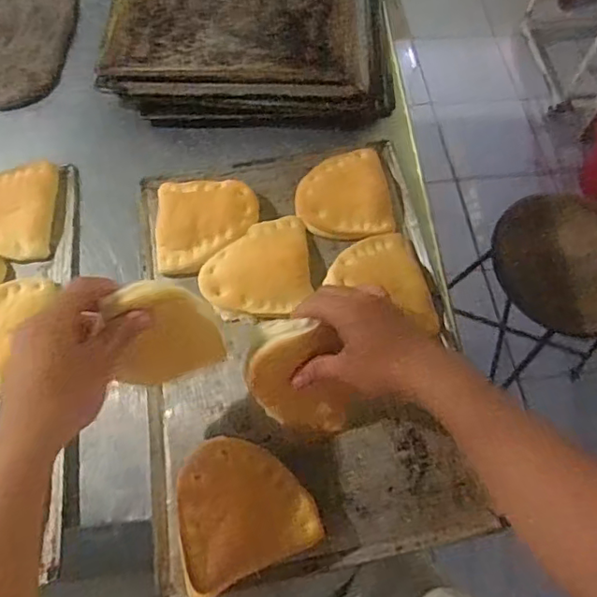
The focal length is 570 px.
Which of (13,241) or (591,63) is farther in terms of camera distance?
(591,63)

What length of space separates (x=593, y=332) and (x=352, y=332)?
0.705 meters

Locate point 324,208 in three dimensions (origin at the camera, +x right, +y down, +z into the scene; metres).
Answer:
(0.032, -0.109, 0.667)

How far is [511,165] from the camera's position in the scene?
2012mm

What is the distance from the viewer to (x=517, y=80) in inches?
74.81

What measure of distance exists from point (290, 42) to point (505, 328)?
95.4 centimetres

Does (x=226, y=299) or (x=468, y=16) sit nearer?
(x=226, y=299)

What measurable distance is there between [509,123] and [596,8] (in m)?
0.497

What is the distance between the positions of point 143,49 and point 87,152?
0.506 feet

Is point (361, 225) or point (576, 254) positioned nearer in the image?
point (361, 225)

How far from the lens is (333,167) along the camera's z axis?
67.3 cm

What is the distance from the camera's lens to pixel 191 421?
608 mm

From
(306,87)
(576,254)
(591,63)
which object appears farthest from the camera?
(591,63)

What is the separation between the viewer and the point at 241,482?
1.753 feet

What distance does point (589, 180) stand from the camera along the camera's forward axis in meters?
1.737

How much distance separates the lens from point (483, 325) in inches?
55.80

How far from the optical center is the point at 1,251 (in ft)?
2.165

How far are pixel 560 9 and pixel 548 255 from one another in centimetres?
110.7

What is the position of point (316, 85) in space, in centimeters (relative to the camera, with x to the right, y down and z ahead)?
(2.4, -27.4, 69.7)

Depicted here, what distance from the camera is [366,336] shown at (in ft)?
1.643

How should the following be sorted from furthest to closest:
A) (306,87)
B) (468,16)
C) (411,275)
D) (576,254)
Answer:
(468,16) > (576,254) > (306,87) > (411,275)

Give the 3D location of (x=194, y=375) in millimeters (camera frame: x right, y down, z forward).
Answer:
(-109, 78, 624)

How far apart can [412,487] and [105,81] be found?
59.8cm
